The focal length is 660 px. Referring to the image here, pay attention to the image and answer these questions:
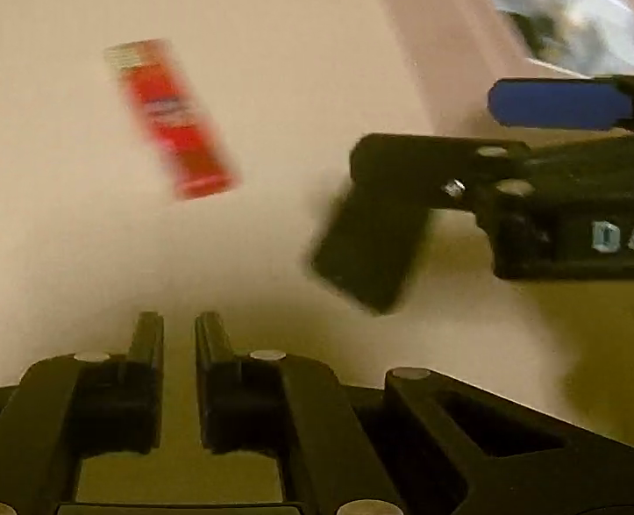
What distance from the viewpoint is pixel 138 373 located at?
0.104 meters

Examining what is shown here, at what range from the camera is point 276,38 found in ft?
1.065

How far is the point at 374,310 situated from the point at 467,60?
0.443 feet

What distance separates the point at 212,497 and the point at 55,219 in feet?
0.362

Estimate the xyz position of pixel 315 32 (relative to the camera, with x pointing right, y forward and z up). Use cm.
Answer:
(0.2, 34.1, 12.0)

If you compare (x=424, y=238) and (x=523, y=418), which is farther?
(x=424, y=238)

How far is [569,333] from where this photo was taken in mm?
284

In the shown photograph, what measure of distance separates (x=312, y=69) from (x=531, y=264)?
20.0 cm

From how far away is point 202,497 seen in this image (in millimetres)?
187

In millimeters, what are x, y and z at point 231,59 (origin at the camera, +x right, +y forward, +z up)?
(-40, 302, 94)

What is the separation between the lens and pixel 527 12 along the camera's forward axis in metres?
0.359

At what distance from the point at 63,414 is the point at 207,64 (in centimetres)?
24.0

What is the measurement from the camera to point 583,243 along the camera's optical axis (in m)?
0.148

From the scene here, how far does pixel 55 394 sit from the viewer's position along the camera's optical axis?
0.087 metres

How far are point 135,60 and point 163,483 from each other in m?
0.186

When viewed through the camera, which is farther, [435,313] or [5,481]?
[435,313]

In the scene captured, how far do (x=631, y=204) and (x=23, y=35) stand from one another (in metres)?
0.253

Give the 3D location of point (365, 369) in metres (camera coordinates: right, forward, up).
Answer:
(0.018, 0.234, -0.040)

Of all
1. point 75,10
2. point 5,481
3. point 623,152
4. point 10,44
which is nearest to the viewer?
point 5,481

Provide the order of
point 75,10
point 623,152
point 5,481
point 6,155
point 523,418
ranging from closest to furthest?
point 5,481 < point 523,418 < point 623,152 < point 6,155 < point 75,10

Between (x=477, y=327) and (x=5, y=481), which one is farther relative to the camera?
(x=477, y=327)

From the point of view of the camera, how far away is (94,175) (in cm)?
23.5

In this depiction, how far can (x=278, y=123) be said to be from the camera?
288 mm
